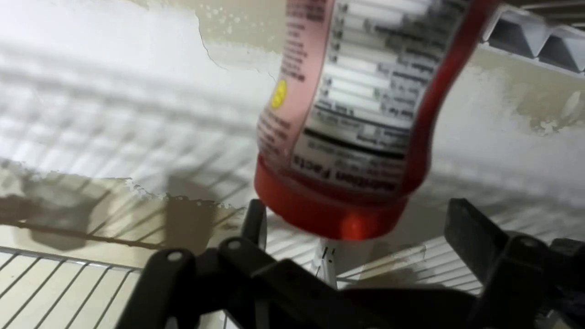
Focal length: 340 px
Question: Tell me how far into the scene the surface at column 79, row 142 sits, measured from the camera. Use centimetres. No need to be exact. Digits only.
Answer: 38

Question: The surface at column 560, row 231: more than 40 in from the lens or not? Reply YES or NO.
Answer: NO.

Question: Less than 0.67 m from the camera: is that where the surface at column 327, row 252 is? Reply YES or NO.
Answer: YES.

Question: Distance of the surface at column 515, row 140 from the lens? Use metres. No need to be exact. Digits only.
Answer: 0.41

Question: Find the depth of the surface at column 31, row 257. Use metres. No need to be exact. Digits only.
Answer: 0.42

